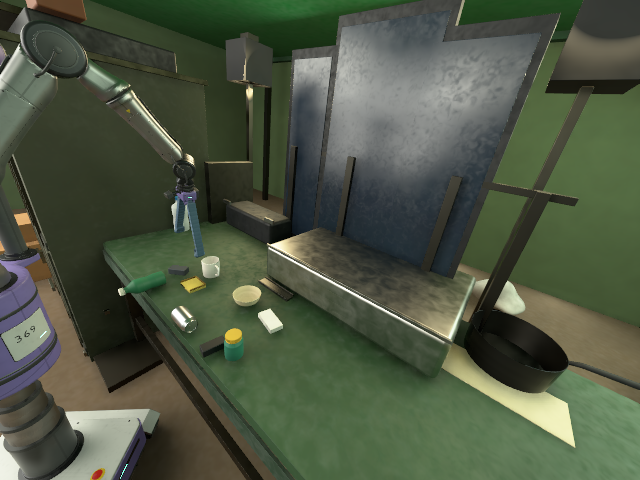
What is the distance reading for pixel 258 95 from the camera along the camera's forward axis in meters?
5.75

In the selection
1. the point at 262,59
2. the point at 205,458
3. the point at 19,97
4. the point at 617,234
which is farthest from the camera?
the point at 617,234

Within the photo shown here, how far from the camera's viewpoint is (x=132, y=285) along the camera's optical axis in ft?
3.60

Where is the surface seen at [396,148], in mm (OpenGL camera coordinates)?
(382, 456, -1207)

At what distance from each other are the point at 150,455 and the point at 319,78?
2.24 metres

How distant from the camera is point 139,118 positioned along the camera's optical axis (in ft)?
2.69

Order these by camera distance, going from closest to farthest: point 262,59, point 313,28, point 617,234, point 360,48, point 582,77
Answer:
1. point 582,77
2. point 360,48
3. point 262,59
4. point 617,234
5. point 313,28

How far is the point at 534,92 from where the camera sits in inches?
114.98

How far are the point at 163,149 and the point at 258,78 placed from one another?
1418 mm

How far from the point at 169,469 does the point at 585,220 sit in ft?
14.91

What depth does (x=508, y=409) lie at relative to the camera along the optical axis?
83.0 centimetres

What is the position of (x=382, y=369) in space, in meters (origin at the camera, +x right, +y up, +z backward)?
(0.236, -0.490, -0.915)

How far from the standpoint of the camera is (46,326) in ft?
2.76

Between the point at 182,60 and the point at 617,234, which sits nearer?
the point at 617,234

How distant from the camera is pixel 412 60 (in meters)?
1.07

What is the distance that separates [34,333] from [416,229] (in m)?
1.54

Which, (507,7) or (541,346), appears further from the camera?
(507,7)

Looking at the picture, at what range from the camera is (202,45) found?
494.0 cm

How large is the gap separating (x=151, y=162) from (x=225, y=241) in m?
0.68

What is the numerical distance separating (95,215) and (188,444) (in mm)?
1420

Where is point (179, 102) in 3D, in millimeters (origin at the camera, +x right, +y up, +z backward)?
(-915, 896, -1576)

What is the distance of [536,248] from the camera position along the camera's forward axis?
327.6 cm
